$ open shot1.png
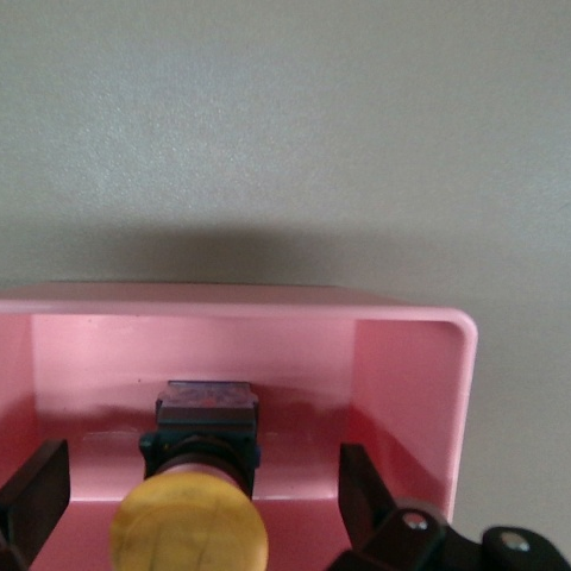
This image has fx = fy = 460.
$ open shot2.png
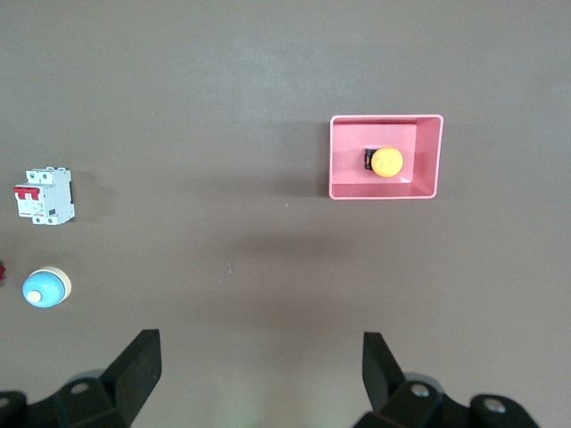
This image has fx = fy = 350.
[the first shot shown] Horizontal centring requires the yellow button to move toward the right.
